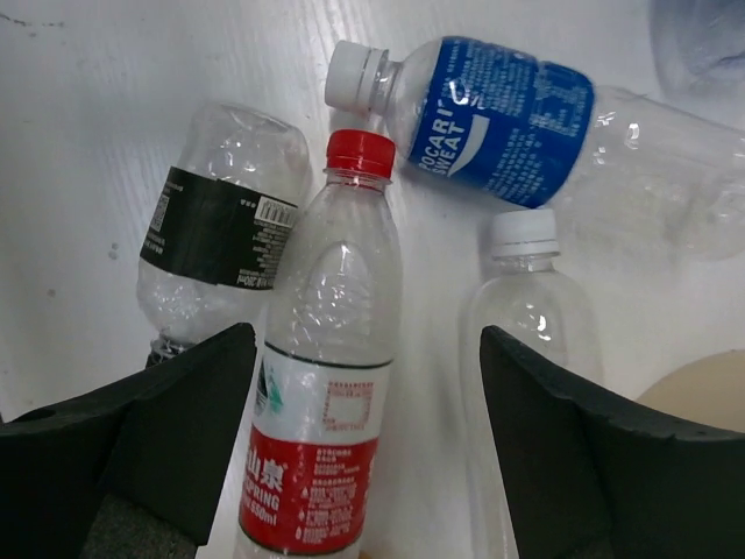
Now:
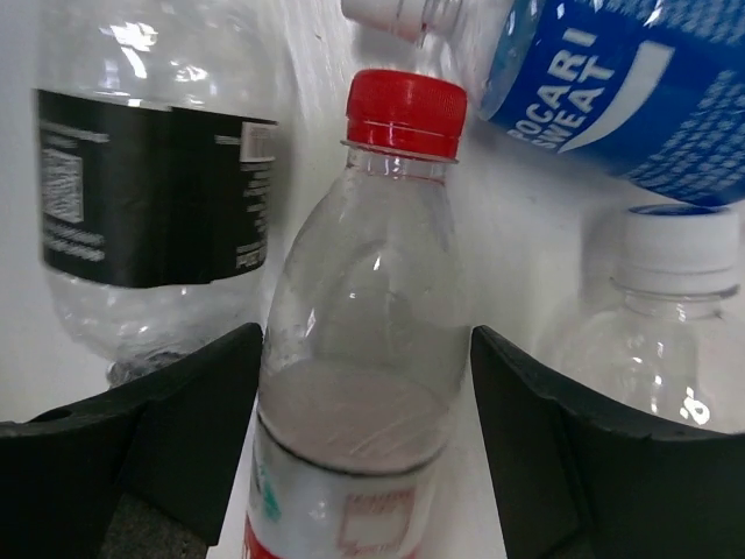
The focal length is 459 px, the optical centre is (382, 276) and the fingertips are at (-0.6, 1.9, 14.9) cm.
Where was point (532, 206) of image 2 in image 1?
[444, 220]
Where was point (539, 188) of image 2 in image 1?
[447, 208]
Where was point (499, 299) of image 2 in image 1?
[428, 282]
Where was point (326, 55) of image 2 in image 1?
[314, 128]
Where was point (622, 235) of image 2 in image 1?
[493, 227]
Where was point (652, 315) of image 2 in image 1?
[516, 272]
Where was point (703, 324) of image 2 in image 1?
[544, 274]
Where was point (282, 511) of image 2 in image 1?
[283, 402]
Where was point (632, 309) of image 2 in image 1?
[506, 272]
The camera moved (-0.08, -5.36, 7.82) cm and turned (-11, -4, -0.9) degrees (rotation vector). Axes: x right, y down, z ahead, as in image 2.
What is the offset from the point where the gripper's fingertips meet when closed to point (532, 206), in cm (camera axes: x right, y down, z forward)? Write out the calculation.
In image 1: (444, 220)
Lens distortion: small
With the camera's turn undone = (444, 220) rotated by (11, 4, 0.9) degrees = (482, 127)
Disparity in y = 127 - 206 = -79 px
Pixels from centre = 127 - 276 = -149 px
Depth = (focal length × move down - pixels from centre × move ahead) / disparity = (459 × (-5.36) - (-149) × 7.82) / (-79) = (-2460.24 - (-1165.18)) / (-79) = -1295.06 / (-79) = 16.4 cm
Right of the camera = (x - centre x) × depth / focal length = (532 - 382) × 16.4 / 459 = 5.4 cm
Down from the camera = (y - centre y) × depth / focal length = (206 - 276) × 16.4 / 459 = -2.5 cm
Offset = (right, down, depth) - fingertips = (5.4, -2.5, 16.4) - (-0.6, 1.9, 14.9) = (6.0, -4.4, 1.5) cm
Between the fingers? no
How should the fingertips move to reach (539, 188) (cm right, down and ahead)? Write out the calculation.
In image 1: (447, 208)
Lens distortion: small
With the camera's turn undone = (447, 208) rotated by (11, 4, 0.9) degrees = (486, 114)
Disparity in y = 114 - 188 = -74 px
Pixels from centre = 114 - 276 = -162 px
Depth = (focal length × move down - pixels from centre × move ahead) / disparity = (459 × (-5.36) - (-162) × 7.82) / (-74) = (-2460.24 - (-1266.84)) / (-74) = -1193.4 / (-74) = 16.1 cm
Right of the camera = (x - centre x) × depth / focal length = (539 - 382) × 16.1 / 459 = 5.5 cm
Down from the camera = (y - centre y) × depth / focal length = (188 - 276) × 16.1 / 459 = -3.1 cm
Offset = (right, down, depth) - fingertips = (5.5, -3.1, 16.1) - (-0.6, 1.9, 14.9) = (6.1, -5.0, 1.2) cm
Between the fingers? no
